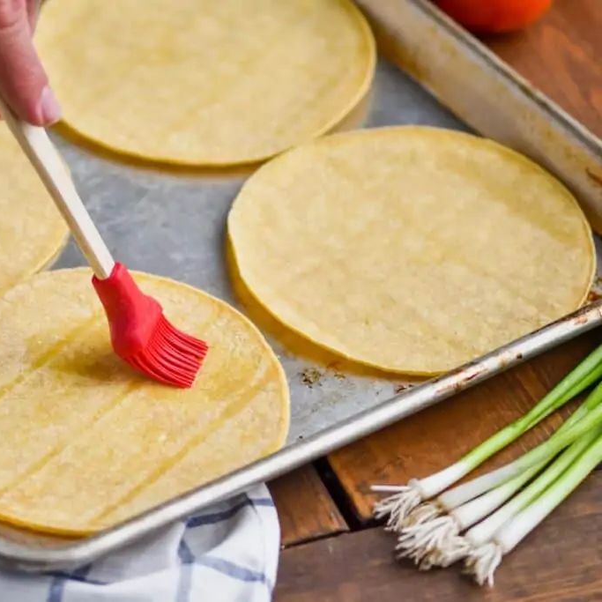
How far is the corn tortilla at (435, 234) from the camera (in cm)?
78.2
